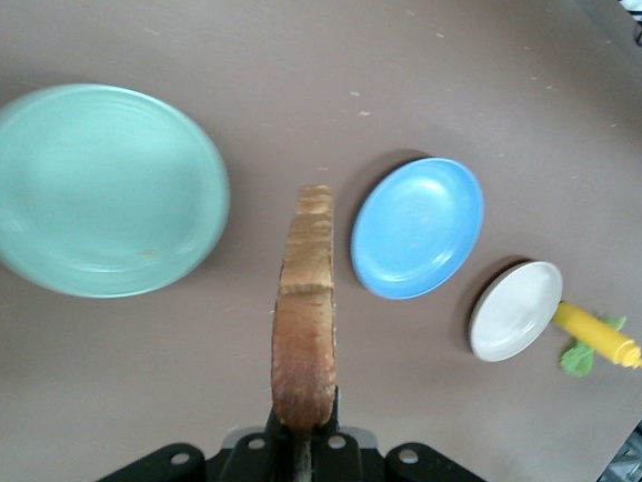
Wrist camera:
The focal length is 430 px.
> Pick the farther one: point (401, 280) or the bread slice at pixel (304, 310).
Ranking point (401, 280) and the bread slice at pixel (304, 310) by depth, the farther comes out as point (401, 280).
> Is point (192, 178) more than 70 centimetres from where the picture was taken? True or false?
False.
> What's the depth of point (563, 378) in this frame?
The camera sees point (563, 378) at a depth of 96.1 centimetres.
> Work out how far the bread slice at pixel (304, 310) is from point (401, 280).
The 3D distance between the bread slice at pixel (304, 310) and point (401, 280) comes to 48.7 centimetres.
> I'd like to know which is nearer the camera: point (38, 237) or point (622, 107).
Depth-wise, of point (38, 237) and point (622, 107), the nearer is point (38, 237).
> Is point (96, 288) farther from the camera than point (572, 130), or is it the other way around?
Ranking point (96, 288) and point (572, 130) by depth, the farther comes out as point (572, 130).
